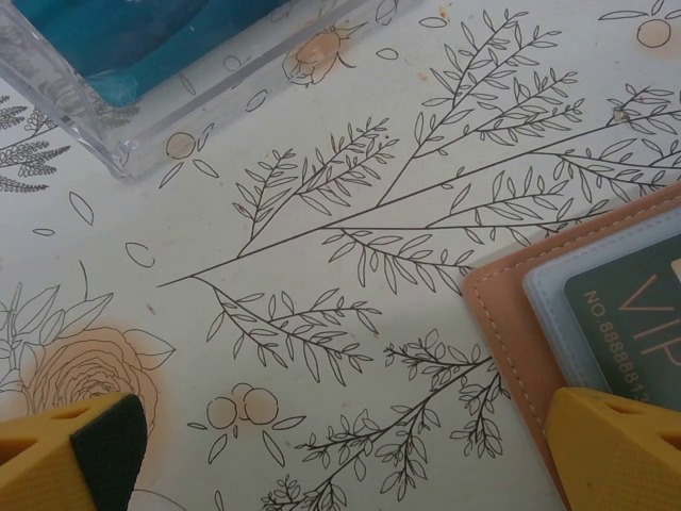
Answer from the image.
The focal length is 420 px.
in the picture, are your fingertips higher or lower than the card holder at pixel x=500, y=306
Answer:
lower
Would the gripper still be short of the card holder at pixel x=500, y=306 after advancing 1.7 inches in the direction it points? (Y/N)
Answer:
N
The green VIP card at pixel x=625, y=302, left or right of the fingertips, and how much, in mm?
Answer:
right: 62 millimetres
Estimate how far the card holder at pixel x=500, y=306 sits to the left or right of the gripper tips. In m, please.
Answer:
right: 0.038 metres
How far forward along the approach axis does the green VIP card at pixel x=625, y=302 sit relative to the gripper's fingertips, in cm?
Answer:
roughly 0.9 centimetres
